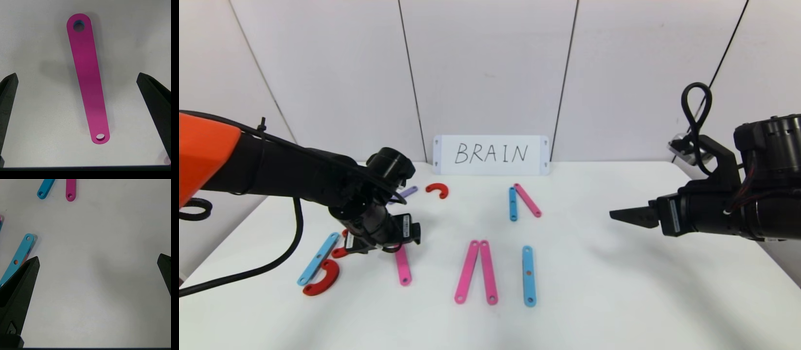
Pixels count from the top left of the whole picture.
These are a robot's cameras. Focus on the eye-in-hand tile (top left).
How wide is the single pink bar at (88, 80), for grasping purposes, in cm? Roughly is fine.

2 cm

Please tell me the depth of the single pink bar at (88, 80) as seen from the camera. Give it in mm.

141 mm

